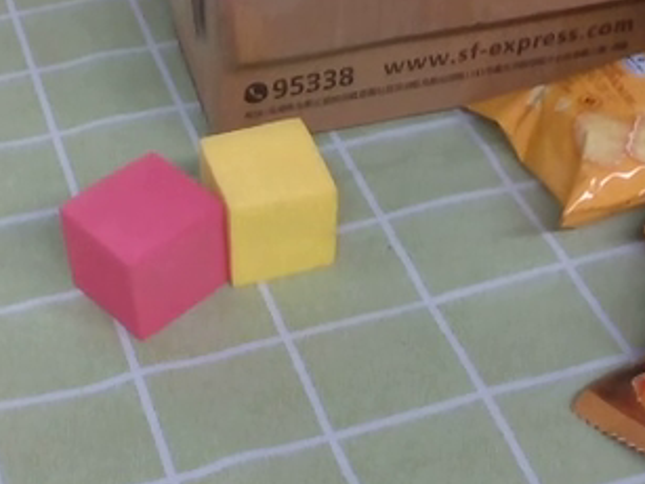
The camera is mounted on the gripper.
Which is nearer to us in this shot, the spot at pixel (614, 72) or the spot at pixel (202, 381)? the spot at pixel (202, 381)
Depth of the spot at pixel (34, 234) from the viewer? about 0.440 metres
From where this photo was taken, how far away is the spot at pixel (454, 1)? about 0.446 metres
